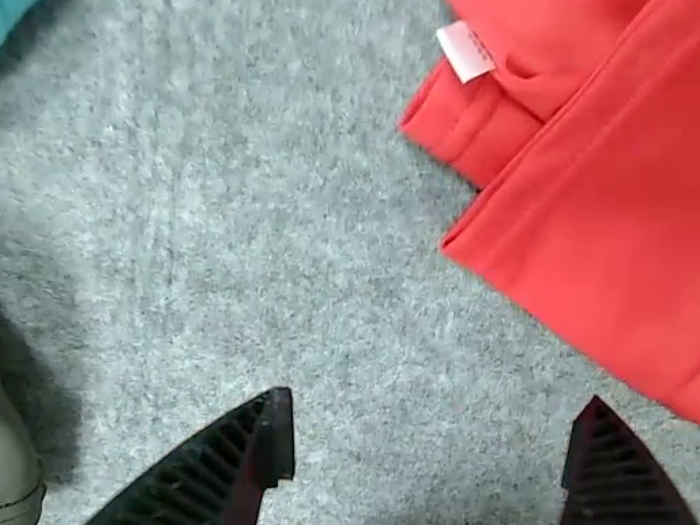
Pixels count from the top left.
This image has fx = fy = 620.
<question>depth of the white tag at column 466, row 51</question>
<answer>0.167 metres</answer>
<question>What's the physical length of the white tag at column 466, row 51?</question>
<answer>0.016 metres</answer>
